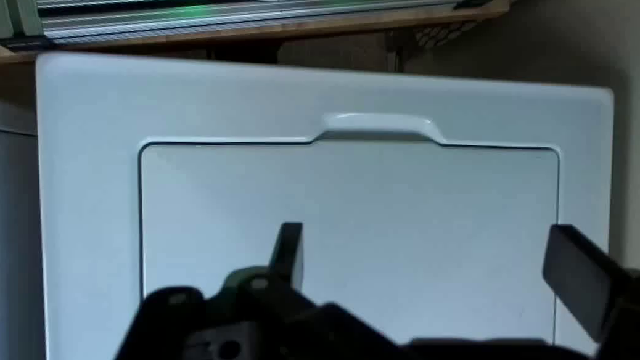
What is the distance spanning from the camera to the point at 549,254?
0.155 meters

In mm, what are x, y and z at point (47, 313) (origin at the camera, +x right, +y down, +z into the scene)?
(-258, 127, 437)

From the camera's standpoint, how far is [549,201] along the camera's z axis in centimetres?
58.7

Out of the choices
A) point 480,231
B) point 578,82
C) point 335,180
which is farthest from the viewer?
point 578,82

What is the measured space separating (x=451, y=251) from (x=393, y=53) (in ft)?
3.235

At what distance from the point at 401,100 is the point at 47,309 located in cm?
42.2

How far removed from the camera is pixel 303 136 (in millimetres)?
498

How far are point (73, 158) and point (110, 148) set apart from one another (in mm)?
32

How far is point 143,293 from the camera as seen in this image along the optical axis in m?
0.460

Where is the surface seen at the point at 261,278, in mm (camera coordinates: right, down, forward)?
(-15, 26, 116)

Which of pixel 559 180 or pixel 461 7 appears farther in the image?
pixel 559 180

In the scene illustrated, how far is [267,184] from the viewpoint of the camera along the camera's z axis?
49.0 centimetres

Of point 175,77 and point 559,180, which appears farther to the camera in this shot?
point 559,180

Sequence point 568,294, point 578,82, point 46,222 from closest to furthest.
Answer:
point 568,294, point 46,222, point 578,82

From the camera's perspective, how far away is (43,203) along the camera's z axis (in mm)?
431

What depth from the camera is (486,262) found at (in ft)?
1.850

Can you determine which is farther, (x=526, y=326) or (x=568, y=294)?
(x=526, y=326)

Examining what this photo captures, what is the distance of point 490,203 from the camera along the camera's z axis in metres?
0.562

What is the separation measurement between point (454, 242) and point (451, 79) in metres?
0.197

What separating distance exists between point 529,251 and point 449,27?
627 millimetres

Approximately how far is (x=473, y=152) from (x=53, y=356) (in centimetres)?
50.2

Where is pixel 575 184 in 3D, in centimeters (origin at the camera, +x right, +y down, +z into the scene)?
(34.5, 0.5, 59.8)

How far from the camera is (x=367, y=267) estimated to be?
1.707 ft
